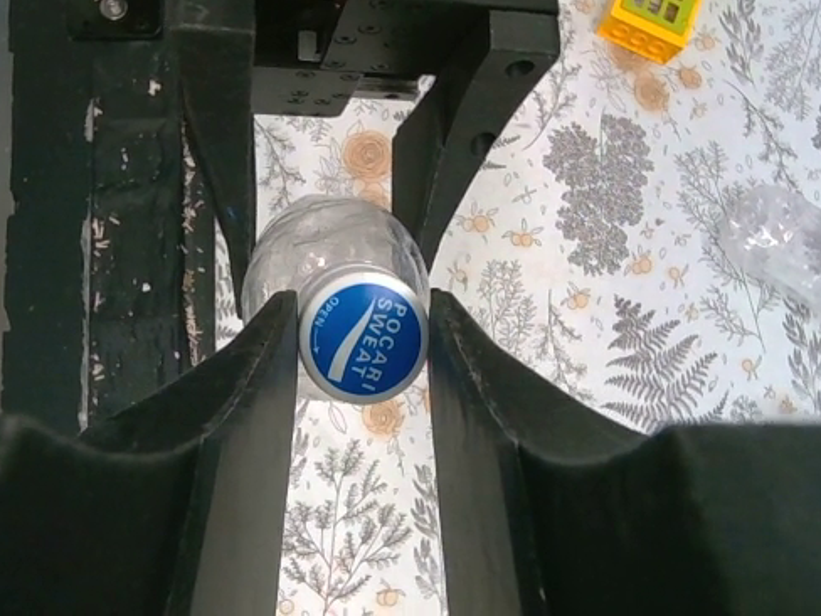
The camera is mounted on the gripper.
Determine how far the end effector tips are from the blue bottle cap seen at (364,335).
10 mm.
